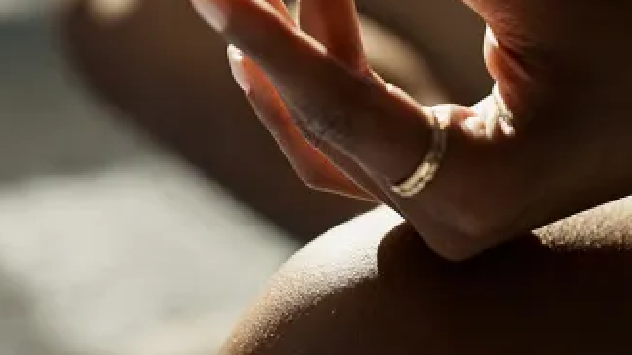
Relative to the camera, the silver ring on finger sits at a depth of 58.2 cm.
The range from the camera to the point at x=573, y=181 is 60.2 cm.
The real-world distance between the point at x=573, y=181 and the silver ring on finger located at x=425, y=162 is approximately 3.9 cm.
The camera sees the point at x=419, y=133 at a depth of 58.0 cm.
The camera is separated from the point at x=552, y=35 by 58.9 cm.
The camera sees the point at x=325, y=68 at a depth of 57.5 cm.
